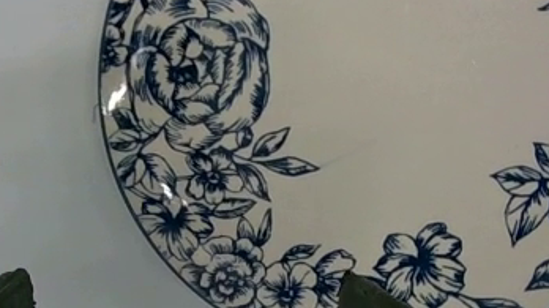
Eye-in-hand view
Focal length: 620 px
Q: Identify whether the blue floral plate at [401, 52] is left or right of the gripper in the image.
A: right
Q: The blue floral plate — how far ahead of the fingertips along the approach axis (inches)?
A: 4.8 inches
